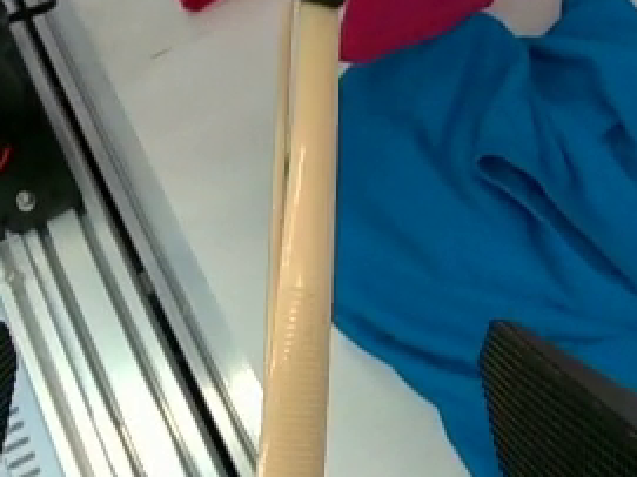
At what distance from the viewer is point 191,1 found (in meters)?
0.679

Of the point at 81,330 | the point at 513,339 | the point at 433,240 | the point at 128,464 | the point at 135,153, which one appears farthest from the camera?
the point at 135,153

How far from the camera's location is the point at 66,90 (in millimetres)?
675

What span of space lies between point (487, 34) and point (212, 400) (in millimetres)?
283

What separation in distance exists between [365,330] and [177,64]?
0.851 ft

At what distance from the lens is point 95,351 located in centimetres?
59.5

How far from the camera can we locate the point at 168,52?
0.675 m

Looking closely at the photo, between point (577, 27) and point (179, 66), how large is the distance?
27.7 cm

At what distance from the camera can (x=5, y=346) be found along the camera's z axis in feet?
0.450

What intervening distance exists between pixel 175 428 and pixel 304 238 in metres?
0.370

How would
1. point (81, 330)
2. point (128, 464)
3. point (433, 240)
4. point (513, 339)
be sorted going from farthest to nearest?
point (81, 330), point (128, 464), point (433, 240), point (513, 339)

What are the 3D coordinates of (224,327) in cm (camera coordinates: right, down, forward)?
(-6.1, 5.7, 58.8)

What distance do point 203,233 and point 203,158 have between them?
2.23 inches

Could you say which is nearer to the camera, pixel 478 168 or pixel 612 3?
pixel 478 168

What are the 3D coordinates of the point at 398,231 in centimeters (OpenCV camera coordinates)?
(4.5, -0.4, 53.3)

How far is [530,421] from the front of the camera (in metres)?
0.124

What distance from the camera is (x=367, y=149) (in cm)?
55.4

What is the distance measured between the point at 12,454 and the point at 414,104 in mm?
334

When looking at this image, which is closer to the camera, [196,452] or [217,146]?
[196,452]

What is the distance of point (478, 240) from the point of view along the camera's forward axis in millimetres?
522

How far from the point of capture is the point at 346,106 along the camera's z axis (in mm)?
575

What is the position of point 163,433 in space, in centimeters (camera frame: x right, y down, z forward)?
(-9.7, 12.0, 56.7)
